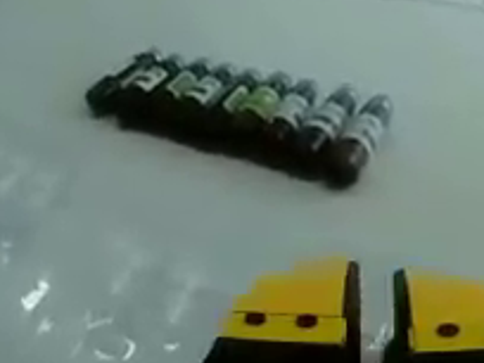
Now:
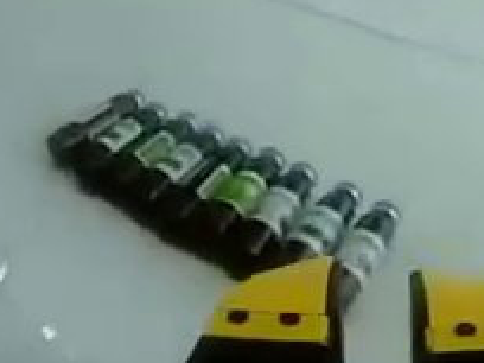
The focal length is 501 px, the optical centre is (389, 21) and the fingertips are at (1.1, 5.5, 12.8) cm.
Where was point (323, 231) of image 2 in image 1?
[332, 119]
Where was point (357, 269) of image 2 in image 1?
[363, 139]
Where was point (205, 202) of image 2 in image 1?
[231, 114]
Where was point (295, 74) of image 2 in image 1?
[286, 27]
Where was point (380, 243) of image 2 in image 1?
[379, 124]
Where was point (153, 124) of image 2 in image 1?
[175, 68]
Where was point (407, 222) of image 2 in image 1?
[398, 118]
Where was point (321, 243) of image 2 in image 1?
[331, 127]
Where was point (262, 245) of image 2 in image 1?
[283, 134]
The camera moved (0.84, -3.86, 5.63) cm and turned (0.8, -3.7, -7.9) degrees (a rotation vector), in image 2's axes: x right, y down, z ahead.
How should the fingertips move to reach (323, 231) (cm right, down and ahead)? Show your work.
In image 1: (332, 119)
Lens distortion: too large to triangulate
Estimated depth ≈ 19.8 cm
Right of the camera ≈ -2.8 cm
Down from the camera ≈ 8.9 cm
Offset = (right, down, depth) − fingertips = (-2.8, 8.9, 19.8) − (1.1, 5.5, 12.8) = (-3.9, 3.4, 7.0) cm
Would the fingertips close on that exact spot? no
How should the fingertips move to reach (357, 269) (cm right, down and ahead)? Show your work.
In image 1: (363, 139)
Lens distortion: too large to triangulate
Estimated depth ≈ 18.4 cm
Right of the camera ≈ -1.3 cm
Down from the camera ≈ 10.0 cm
Offset = (right, down, depth) − fingertips = (-1.3, 10.0, 18.4) − (1.1, 5.5, 12.8) = (-2.4, 4.5, 5.6) cm
Would the fingertips close on that exact spot? no
